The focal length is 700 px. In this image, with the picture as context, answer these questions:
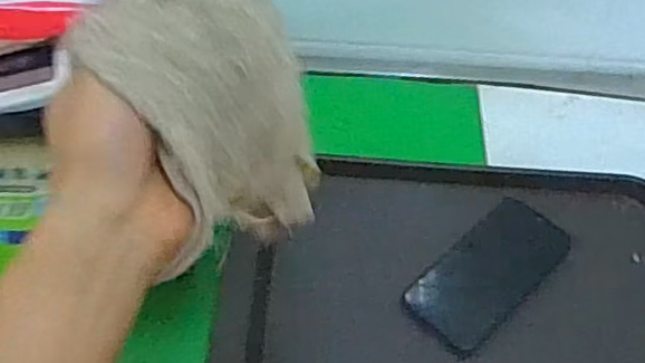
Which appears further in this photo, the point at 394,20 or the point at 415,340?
the point at 394,20

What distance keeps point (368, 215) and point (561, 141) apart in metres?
0.26

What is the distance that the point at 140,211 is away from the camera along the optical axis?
33.3 cm

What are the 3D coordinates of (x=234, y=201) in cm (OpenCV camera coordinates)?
(-5.1, 1.2, 41.4)

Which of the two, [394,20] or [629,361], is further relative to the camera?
[394,20]

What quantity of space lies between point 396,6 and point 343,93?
0.17 metres

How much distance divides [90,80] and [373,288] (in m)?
0.33

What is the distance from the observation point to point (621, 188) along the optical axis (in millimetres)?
687

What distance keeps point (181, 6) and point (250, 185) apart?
112mm

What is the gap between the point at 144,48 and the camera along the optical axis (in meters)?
0.34

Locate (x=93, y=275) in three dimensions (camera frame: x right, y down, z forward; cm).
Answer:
(-10.1, 4.1, 31.9)

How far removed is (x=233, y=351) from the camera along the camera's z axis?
1.737 feet

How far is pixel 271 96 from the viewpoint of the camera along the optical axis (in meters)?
0.39

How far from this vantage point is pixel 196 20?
35.9 cm

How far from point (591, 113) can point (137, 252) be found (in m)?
0.62

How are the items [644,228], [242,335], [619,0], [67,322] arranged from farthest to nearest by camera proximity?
[619,0]
[644,228]
[242,335]
[67,322]

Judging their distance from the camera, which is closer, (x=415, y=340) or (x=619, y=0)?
(x=415, y=340)

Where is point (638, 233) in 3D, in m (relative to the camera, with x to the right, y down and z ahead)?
(0.300, 0.050, 0.648)

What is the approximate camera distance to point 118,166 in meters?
0.32

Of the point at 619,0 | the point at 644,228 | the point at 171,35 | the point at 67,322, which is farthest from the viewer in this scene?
the point at 619,0

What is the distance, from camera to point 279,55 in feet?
1.29

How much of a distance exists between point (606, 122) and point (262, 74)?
53.8 centimetres

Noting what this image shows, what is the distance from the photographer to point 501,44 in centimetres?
84.3
